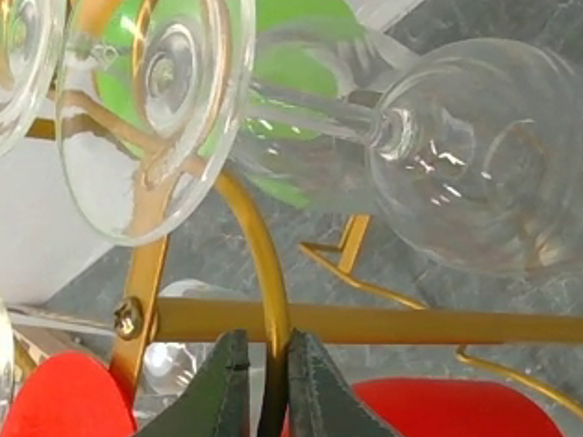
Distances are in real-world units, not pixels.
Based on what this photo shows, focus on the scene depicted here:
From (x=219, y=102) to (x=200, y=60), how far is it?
0.038 feet

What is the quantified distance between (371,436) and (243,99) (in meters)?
0.072

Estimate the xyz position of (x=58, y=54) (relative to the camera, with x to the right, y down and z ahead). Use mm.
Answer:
(-52, -36, 178)

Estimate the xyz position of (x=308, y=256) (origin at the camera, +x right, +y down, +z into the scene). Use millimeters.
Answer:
(13, 30, 627)

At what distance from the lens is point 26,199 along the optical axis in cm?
77.1

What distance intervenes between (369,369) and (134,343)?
39.7cm

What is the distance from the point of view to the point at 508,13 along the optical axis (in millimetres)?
546

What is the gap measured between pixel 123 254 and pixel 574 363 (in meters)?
0.514

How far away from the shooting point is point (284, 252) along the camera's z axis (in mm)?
649

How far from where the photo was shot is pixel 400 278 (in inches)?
21.88

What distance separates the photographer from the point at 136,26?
16.3cm

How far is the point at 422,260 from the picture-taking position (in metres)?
0.546

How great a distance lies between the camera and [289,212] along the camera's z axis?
654 millimetres

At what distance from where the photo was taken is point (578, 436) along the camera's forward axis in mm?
435

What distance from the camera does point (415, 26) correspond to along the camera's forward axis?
1.998 feet

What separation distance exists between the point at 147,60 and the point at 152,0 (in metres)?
0.012

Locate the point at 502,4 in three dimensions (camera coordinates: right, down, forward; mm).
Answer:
(143, -145, 552)
